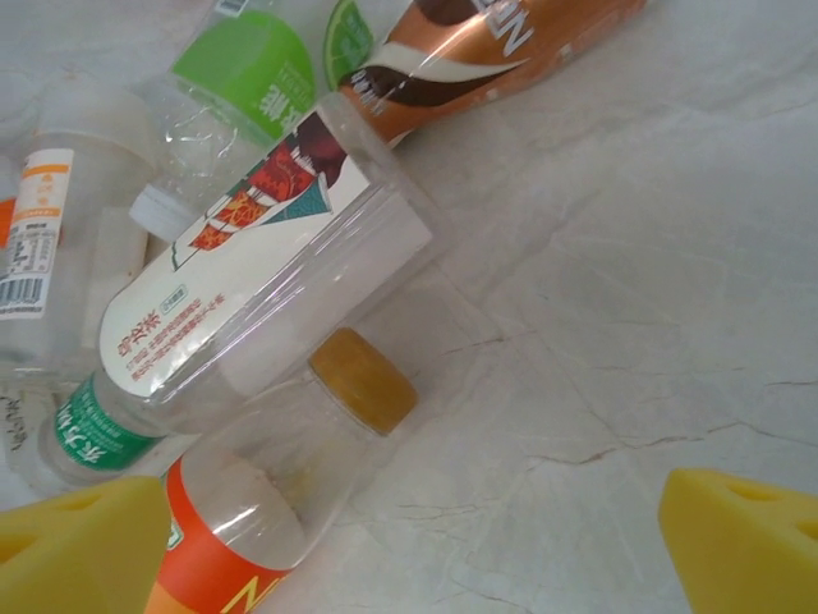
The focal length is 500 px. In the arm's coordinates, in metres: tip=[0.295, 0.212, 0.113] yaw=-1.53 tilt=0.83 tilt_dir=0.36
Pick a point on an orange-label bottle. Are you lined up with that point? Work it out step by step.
Orange-label bottle: at (237, 536)
Spot straight below the gripper: (498, 486)
Gap right in the image ≈ -0.077 m
Gap up in the image ≈ -0.015 m
Image right, in the arm's axes = (cos(yaw), sin(yaw)) = (cos(-1.53), sin(-1.53)) = (0.041, -0.999)
Image up, in the arm's axes = (-sin(yaw), cos(yaw)) = (0.999, 0.041)
Move = gap right × image right + gap up × image up = -0.077 × (0.041, -0.999) + (-0.015) × (0.999, 0.041) = (-0.018, 0.076) m
Goal = tip + move = (0.295, 0.212) + (-0.018, 0.076) = (0.277, 0.288) m
Distance to move = √((-0.018)² + 0.076²) = 0.078 m
Lined up (within 0.02 m)? 0.078 ≥ 0.02, so no
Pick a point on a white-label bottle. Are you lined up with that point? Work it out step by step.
White-label bottle: at (267, 276)
Spot straight below the gripper: (498, 486)
Gap right in the image ≈ -0.060 m
Gap up in the image ≈ 0.066 m
Image right, in the arm's axes = (cos(yaw), sin(yaw)) = (cos(-1.53), sin(-1.53)) = (0.041, -0.999)
Image up, in the arm's axes = (-sin(yaw), cos(yaw)) = (0.999, 0.041)
Move = gap right × image right + gap up × image up = -0.060 × (0.041, -0.999) + 0.066 × (0.999, 0.041) = (0.063, 0.063) m
Goal = tip + move = (0.295, 0.212) + (0.063, 0.063) = (0.358, 0.275) m
Distance to move = √(0.063² + 0.063²) = 0.089 m
Lined up (within 0.02 m)? 0.089 ≥ 0.02, so no
